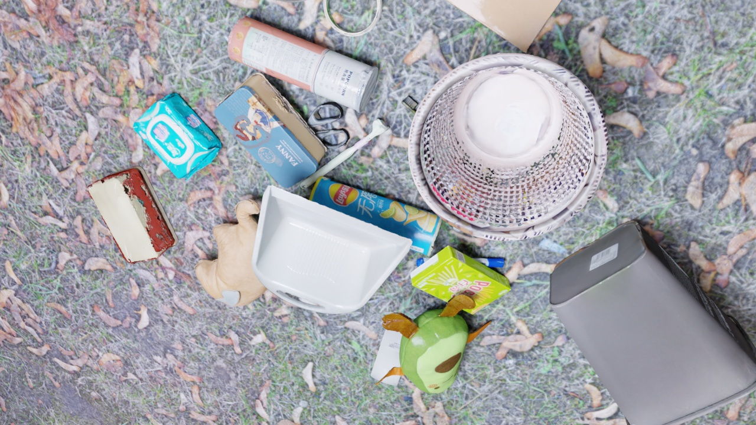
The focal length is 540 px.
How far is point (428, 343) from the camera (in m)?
0.87
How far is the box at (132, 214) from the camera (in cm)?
99.7
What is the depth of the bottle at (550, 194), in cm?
79.3
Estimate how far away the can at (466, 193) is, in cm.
82.7
